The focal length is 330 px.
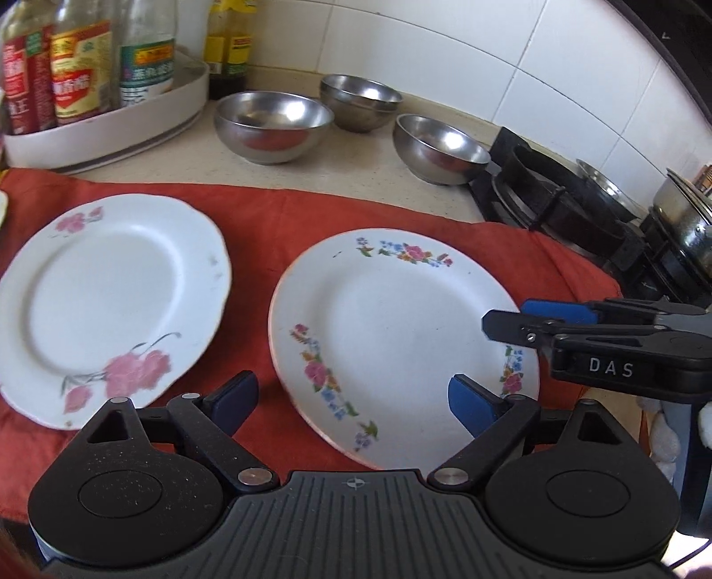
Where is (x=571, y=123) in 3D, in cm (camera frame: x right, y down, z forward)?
(43.6, -36.2, 50.0)

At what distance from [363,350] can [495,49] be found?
0.55 m

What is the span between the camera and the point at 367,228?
0.26 m

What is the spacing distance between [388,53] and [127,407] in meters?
0.56

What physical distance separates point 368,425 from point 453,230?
0.20 metres

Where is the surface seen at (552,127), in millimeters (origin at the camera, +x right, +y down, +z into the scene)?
(388, -347, 513)

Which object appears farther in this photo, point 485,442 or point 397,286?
point 397,286

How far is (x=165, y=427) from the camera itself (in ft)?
0.27

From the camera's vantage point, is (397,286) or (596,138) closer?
(397,286)

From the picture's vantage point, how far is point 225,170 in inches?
10.90

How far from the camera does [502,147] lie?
40.2 centimetres

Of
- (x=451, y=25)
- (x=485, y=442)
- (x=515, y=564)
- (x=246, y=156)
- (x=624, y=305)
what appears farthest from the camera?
(x=451, y=25)

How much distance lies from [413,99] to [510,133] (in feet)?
0.59

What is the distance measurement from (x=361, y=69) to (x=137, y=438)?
0.56 m

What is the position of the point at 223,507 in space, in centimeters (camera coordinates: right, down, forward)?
(-2.5, 3.9, 5.1)

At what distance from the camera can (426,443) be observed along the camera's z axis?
6.07 inches

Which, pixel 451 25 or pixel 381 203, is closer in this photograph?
pixel 381 203

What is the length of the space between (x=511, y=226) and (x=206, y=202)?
0.31 m

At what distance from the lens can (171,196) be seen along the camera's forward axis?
0.23m

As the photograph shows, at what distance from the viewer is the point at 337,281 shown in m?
0.21

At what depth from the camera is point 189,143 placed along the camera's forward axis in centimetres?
29.6

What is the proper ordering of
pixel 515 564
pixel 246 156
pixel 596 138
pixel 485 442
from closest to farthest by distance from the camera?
pixel 515 564, pixel 485 442, pixel 246 156, pixel 596 138

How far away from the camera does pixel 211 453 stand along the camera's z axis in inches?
2.61
